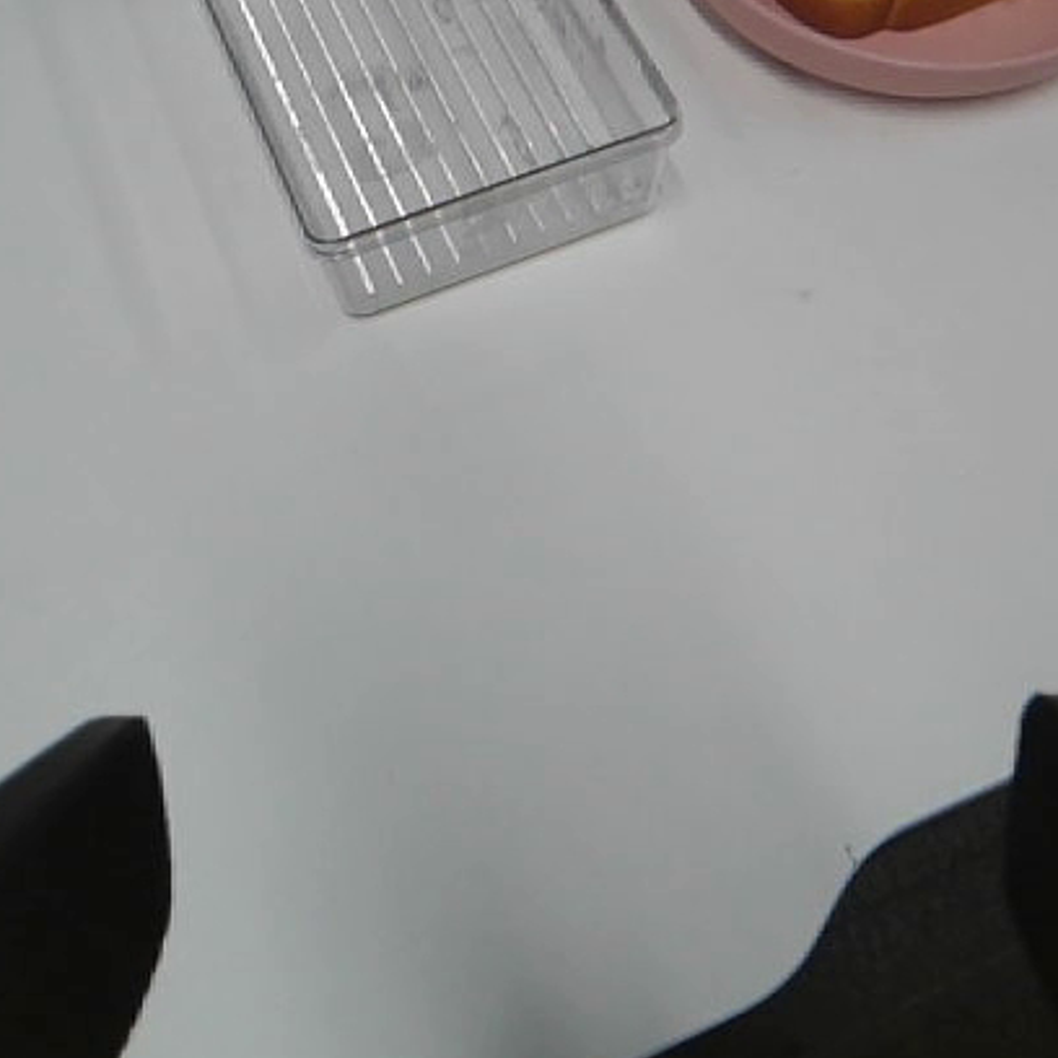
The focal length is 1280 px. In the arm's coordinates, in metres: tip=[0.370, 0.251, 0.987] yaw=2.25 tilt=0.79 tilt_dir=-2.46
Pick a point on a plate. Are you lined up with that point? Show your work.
Plate: at (976, 73)
Going straight down, the gripper lands at: (552, 962)
Offset right in the image ≈ 0.150 m
Offset up in the image ≈ 0.305 m
Image right, in the arm's axes = (cos(yaw), sin(yaw)) = (cos(2.25), sin(2.25)) = (-0.628, 0.778)
Image up, in the arm's axes = (-sin(yaw), cos(yaw)) = (-0.778, -0.628)
Move = offset right × image right + offset up × image up = 0.150 × (-0.628, 0.778) + 0.305 × (-0.778, -0.628) = (-0.331, -0.075) m
New position = tip + move = (0.370, 0.251) + (-0.331, -0.075) = (0.039, 0.176) m
Length of the move = √((-0.331)² + (-0.075)²) = 0.339 m
Lined up (within 0.02 m)? 0.339 ≥ 0.02, so no
